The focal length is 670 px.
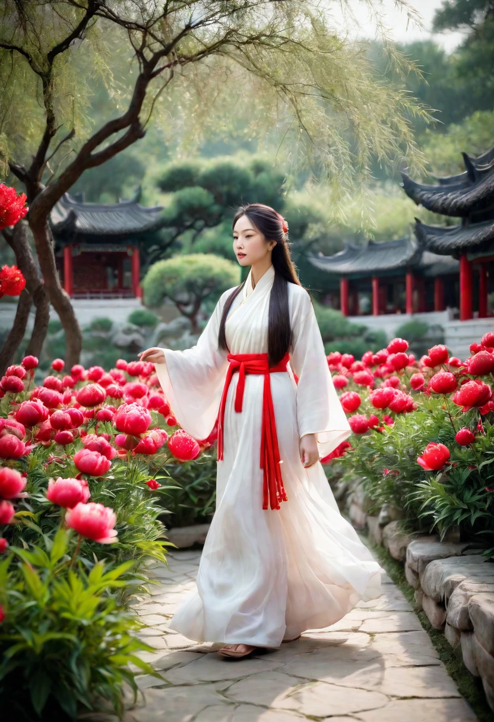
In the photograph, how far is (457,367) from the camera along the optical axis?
14.4ft

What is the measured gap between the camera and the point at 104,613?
5.97 feet

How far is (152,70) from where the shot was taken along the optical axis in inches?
210

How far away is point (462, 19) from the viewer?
879 inches

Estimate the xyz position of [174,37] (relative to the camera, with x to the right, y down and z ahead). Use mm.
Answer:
(-560, -2513, 5191)

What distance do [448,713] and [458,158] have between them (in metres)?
17.5

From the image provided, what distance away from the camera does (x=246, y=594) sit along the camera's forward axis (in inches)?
109

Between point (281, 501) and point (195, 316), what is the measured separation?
15.4 m

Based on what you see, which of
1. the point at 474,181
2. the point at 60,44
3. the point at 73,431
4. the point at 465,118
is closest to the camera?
the point at 73,431

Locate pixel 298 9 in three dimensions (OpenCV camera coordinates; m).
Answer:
(0.37, -2.52, 4.81)

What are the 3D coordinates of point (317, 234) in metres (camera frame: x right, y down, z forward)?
(2.17, -3.87, 20.44)

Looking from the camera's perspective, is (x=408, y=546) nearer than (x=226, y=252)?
Yes

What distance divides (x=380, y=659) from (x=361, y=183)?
3.41 meters

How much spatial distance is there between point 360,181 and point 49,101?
7.61 feet

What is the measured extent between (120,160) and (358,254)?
10217 millimetres

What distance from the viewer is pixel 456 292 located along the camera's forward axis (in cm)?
1662

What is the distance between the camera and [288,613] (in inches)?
116

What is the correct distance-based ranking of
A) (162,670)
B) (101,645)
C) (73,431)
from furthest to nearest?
(73,431), (162,670), (101,645)

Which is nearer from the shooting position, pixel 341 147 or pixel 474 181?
pixel 341 147

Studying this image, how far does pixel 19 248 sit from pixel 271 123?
246cm

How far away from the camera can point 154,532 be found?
310 cm

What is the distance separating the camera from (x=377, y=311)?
1933 cm
